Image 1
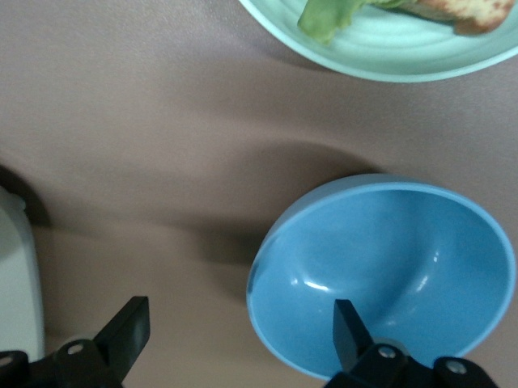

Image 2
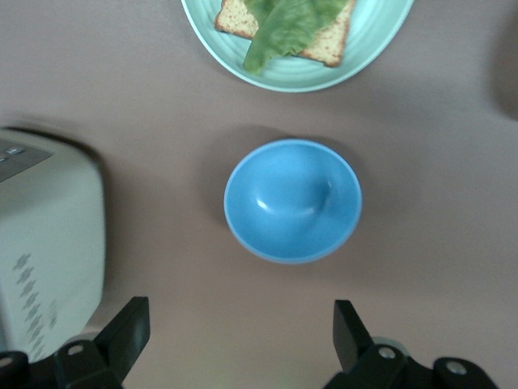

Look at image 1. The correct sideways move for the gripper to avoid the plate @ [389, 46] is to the left.
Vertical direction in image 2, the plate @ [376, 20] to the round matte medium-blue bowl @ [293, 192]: down.
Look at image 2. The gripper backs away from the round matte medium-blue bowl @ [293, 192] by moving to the left.
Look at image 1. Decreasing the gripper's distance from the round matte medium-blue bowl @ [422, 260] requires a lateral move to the right.
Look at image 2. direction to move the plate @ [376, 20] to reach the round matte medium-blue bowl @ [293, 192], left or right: left
